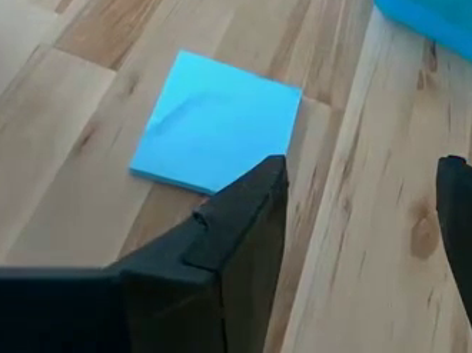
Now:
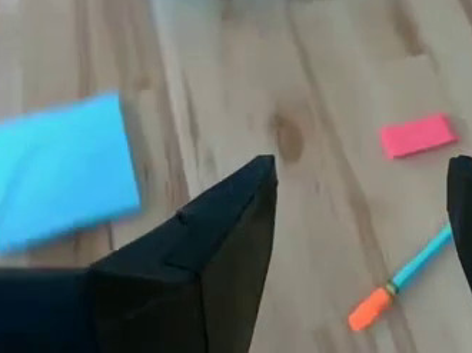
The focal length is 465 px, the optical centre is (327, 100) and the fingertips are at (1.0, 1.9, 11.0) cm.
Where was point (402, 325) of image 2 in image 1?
out of view
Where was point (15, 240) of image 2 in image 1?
[147, 170]
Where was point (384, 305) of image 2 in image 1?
out of view
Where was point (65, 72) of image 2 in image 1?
[266, 42]
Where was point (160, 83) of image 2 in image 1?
[340, 107]
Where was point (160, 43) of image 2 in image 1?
[357, 70]
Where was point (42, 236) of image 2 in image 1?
[171, 181]
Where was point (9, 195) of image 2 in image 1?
[167, 120]
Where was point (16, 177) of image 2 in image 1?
[182, 109]
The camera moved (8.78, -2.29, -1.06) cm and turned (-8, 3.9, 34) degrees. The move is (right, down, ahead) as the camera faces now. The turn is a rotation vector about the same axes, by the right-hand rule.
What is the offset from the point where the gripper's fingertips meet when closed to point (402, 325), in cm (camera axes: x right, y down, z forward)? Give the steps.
Same point in image 1: out of view, so can't triangulate
Depth ≈ 25.4 cm
Right of the camera = (x - centre x) * depth / focal length = (402 - 327) * 25.4 / 465 = 4.1 cm
Down from the camera = (y - centre y) * depth / focal length = (325 - 100) * 25.4 / 465 = 12.3 cm
Offset = (right, down, depth) - fingertips = (4.1, 12.3, 25.4) - (1.0, 1.9, 11.0) = (3.1, 10.4, 14.4) cm
Would closing now pinch that exact spot? no
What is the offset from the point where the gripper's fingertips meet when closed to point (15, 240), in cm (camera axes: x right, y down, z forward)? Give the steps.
Same point in image 1: (147, 170)
Lens distortion: small
Corrected for the turn = (147, 170) rotated by (8, -3.9, -34) degrees = (169, 206)
Disparity in x = 169 - 15 = 154 px
Pixels from centre = 169 - 327 = -158 px
Depth = (focal length * move right - pixels from centre * move ahead) / disparity = (465 * 8.78 - (-158) * (-1.06)) / 154 = (4082.7 - 167.48) / 154 = 3915.22 / 154 = 25.4 cm
Right of the camera ≈ -17.3 cm
Down from the camera ≈ 7.8 cm
Offset = (right, down, depth) - fingertips = (-17.3, 7.8, 25.4) - (1.0, 1.9, 11.0) = (-18.3, 5.9, 14.4) cm
Would closing now pinch that exact spot? no
